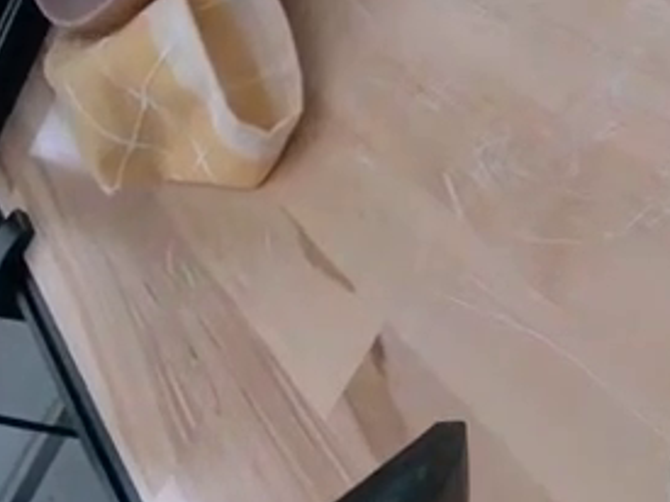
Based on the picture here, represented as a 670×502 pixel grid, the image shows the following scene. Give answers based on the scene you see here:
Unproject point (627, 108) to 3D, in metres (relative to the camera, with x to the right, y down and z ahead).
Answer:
(0.084, -0.041, 0.217)

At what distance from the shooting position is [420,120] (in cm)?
28.2

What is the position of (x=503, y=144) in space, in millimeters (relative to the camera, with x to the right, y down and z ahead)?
(54, -34, 250)

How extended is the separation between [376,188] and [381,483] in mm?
216

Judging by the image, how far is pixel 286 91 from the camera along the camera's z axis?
32.3cm

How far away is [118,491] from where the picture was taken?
0.372 meters

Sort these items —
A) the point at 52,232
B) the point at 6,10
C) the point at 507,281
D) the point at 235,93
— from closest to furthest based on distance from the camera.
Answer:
the point at 507,281 → the point at 235,93 → the point at 52,232 → the point at 6,10

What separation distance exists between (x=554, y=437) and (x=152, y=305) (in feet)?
0.762

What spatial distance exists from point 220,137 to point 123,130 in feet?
0.176

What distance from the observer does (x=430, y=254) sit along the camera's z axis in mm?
263

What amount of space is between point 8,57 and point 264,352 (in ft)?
1.130

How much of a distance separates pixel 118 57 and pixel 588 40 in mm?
204

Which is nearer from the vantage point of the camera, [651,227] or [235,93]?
[651,227]

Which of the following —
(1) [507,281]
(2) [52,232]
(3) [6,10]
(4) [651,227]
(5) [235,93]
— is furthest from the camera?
(3) [6,10]

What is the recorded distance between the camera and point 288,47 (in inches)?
12.85

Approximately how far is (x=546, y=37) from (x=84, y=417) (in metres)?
0.291

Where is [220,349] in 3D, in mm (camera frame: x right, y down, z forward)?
(-45, 41, 340)

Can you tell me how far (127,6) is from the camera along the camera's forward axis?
36.3 cm

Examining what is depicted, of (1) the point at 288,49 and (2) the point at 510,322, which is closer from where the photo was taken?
(2) the point at 510,322

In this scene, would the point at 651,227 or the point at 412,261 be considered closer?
the point at 651,227

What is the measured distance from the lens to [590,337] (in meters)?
0.208

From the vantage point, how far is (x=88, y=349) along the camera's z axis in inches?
16.83

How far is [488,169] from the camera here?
0.827 ft
